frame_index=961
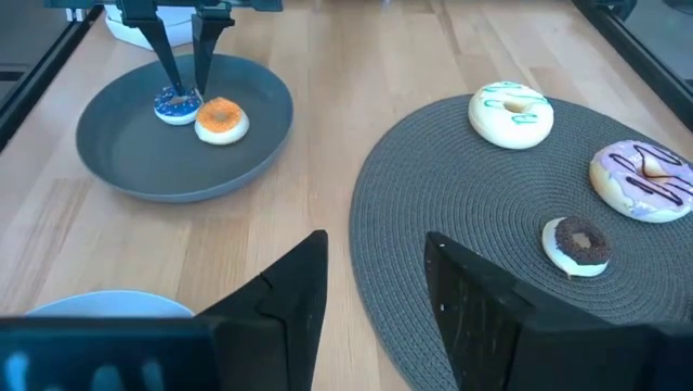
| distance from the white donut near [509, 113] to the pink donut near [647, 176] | 129 mm. |
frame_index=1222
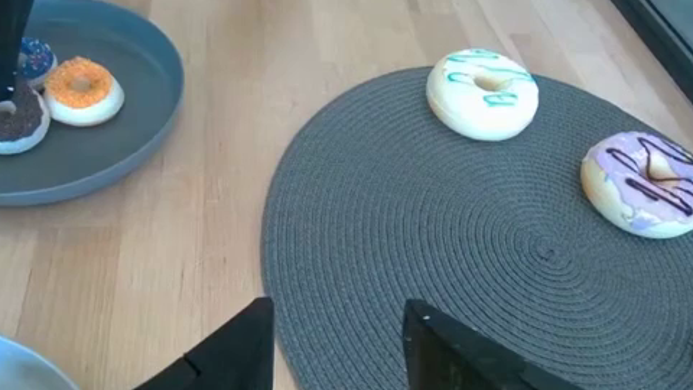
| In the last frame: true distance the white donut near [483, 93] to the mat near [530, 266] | 134 mm. |
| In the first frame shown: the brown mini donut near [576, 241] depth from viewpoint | 274 mm. |
